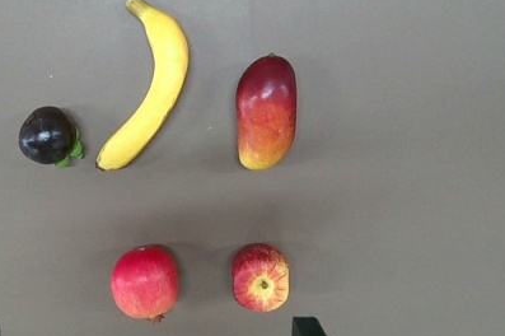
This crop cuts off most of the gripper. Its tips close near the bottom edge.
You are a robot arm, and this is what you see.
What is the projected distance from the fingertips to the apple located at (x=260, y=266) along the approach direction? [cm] 35.9 cm
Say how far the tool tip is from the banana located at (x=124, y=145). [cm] 38.0 cm
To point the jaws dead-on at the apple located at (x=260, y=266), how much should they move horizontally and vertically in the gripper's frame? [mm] right 95 mm / down 101 mm
